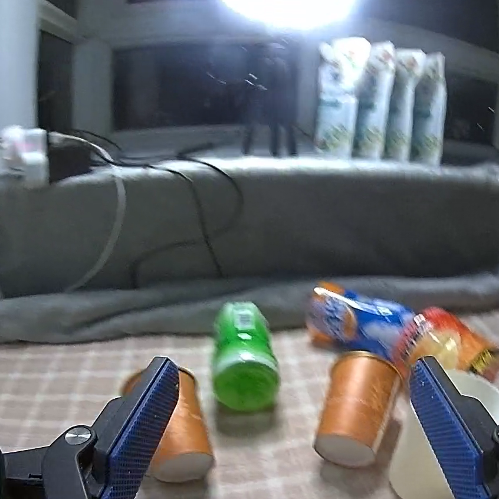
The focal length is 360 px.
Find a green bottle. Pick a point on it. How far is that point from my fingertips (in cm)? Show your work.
Where the fingertips would meet: pixel (294, 360), depth ≈ 13.1 cm
Green bottle: pixel (243, 361), depth ≈ 31.2 cm
Forward = object depth − fingertip depth = 31.2 − 13.1 = 18.1 cm
Right of the fingertips ≈ -4.5 cm
Down from the fingertips ≈ 5.0 cm
Total distance = √(forward² + right² + down²) = √(18.1² + (-4.5)² + 5.0²) = 19.3 cm
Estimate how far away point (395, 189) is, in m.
0.49
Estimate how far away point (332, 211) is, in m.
0.48
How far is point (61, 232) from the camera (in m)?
0.40
